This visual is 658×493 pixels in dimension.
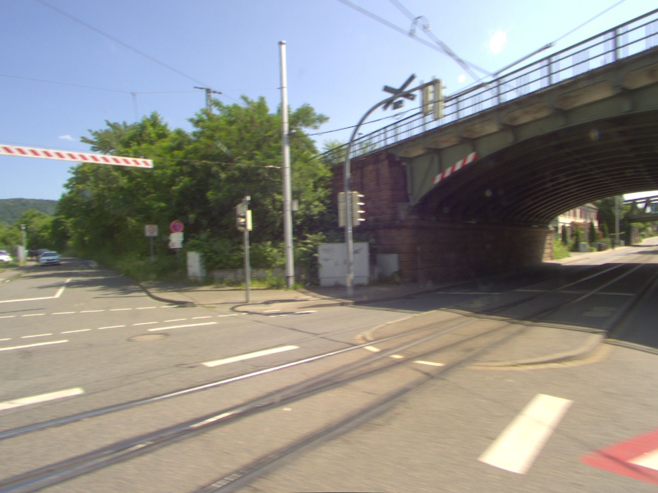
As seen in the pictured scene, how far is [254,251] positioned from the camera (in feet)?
63.4

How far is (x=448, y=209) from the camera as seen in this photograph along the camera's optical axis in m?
20.3

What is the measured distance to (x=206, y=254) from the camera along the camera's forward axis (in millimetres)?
17782

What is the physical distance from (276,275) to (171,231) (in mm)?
7793

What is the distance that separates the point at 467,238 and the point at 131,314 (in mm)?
17168

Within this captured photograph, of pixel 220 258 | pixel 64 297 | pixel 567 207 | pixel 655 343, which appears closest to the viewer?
pixel 655 343

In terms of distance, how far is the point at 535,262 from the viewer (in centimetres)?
3156

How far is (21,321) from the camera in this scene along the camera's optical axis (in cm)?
1022

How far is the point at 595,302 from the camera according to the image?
987 centimetres

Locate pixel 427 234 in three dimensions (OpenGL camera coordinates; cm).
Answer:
(457, 55, -1872)

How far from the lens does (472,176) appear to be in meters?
17.1

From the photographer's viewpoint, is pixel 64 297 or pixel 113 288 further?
pixel 113 288

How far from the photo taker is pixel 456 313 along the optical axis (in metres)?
8.86

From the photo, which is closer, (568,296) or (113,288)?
(568,296)

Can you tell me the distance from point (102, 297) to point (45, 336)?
7.08 m

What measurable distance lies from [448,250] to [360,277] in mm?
5990

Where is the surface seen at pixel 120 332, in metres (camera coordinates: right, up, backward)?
(-4.35, -1.73, -8.49)

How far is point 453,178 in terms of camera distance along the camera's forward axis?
56.1ft

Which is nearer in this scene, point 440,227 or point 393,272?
point 393,272

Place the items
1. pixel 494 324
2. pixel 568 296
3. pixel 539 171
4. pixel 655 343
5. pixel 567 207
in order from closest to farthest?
pixel 655 343, pixel 494 324, pixel 568 296, pixel 539 171, pixel 567 207

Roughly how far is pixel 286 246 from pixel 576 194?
2244 centimetres

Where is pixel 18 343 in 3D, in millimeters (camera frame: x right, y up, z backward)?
(-5841, -1763, -7692)

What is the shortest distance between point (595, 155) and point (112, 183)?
35.3 m
